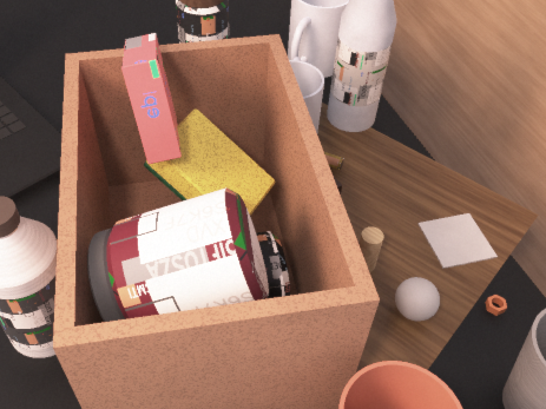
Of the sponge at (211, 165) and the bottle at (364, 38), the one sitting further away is the bottle.
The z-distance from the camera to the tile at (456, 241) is 62.8cm.
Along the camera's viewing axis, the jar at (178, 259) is 38.9cm out.
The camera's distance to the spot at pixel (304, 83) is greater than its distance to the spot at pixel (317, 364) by 28.4cm.
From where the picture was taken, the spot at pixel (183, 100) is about 58.9cm away.
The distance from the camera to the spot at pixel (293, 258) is 57.6cm.
